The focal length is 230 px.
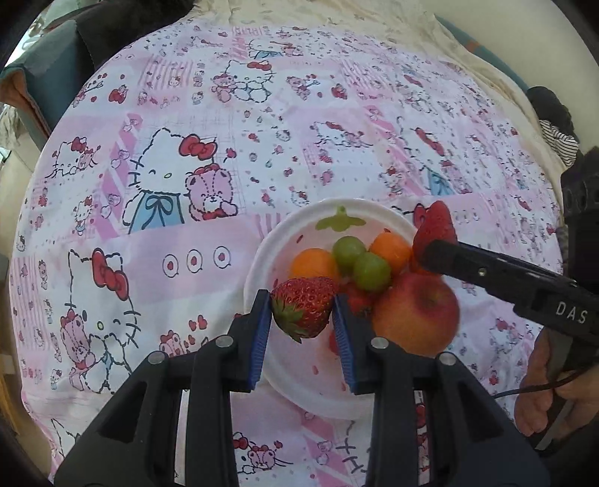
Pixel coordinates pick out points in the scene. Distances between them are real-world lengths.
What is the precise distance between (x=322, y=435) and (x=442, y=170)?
1.136 feet

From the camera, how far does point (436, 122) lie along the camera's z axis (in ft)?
1.058

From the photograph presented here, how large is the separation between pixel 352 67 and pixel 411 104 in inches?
5.19

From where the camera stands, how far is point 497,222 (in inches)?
10.14

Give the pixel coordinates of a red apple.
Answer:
(415, 314)

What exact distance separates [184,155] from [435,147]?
0.340 metres

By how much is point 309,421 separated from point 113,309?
0.624 feet

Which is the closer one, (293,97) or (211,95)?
(211,95)

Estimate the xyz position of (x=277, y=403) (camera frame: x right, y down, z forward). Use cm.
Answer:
(-1.9, 12.7, 14.7)

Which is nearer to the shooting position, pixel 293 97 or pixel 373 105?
pixel 293 97

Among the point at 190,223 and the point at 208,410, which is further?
the point at 190,223

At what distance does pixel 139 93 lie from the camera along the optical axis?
0.663ft

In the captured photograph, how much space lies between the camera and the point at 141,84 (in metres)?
0.205

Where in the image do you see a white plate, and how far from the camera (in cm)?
(261, 258), 17.6 cm

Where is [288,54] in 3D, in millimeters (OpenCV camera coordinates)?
(-23, -342, 324)

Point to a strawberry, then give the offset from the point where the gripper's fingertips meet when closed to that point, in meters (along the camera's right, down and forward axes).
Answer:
[301, 305], offset (0.000, -0.005, -0.026)

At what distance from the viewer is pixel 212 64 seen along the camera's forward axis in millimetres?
274

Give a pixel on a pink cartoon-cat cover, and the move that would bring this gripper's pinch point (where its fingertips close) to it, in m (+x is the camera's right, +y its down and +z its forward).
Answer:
[187, 169], offset (-0.109, -0.103, 0.064)

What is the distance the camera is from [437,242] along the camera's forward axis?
121 mm

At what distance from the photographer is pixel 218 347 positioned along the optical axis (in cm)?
7.3

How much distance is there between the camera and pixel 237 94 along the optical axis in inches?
10.04
